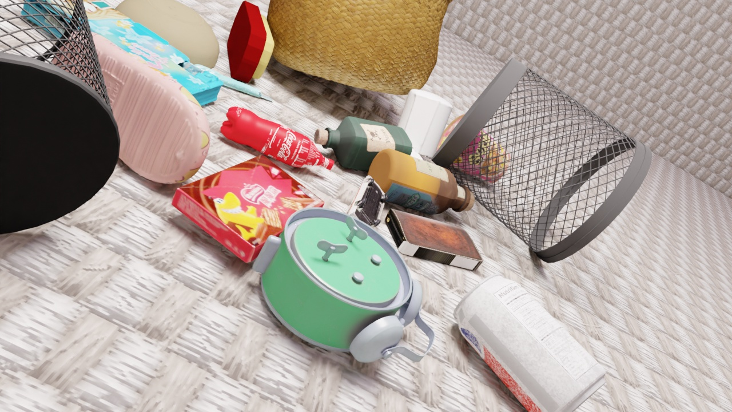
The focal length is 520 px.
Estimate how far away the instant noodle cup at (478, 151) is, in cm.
93.9
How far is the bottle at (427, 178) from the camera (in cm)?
72.0
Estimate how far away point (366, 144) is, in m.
0.70
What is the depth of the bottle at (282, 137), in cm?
64.1
